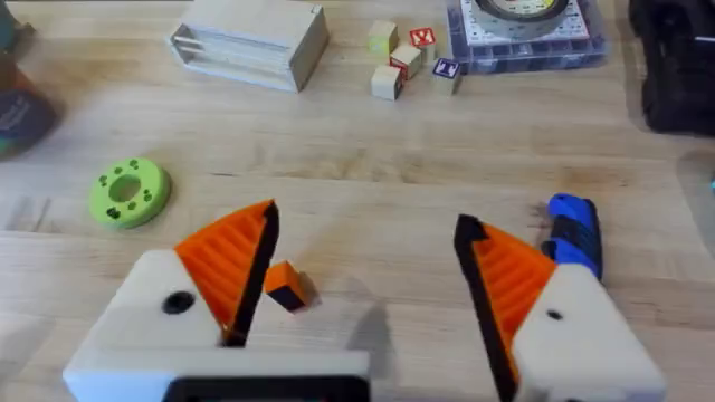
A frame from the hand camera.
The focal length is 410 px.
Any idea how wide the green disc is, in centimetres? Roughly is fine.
I'd say 9 cm.
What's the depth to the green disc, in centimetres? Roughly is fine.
49 cm or so.
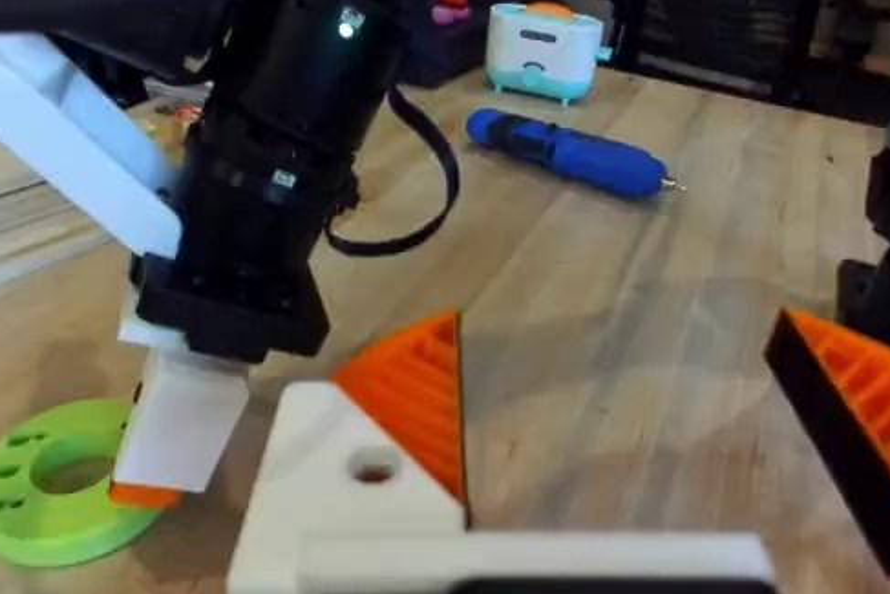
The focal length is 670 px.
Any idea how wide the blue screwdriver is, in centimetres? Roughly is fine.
I'd say 4 cm.
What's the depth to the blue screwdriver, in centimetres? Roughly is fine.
60 cm or so.
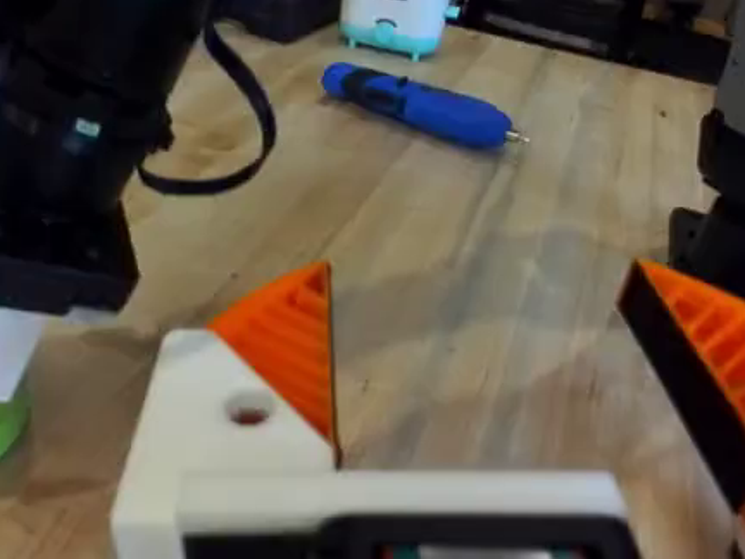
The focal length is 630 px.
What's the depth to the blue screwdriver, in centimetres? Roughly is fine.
60 cm or so.
